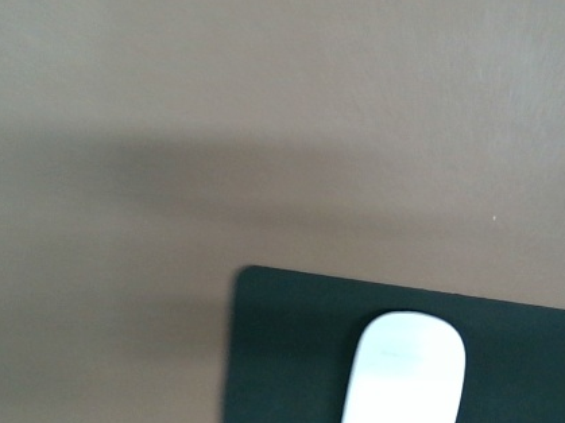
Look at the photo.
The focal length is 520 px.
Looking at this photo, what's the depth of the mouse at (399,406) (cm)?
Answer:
about 26.0 centimeters
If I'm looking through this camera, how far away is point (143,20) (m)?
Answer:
about 0.256 meters
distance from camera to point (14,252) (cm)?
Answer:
about 28.5 centimeters
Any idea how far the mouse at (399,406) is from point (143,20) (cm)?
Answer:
about 22.6 centimeters
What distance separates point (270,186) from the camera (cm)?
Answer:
about 26.3 centimeters
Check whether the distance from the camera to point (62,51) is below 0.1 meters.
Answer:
no
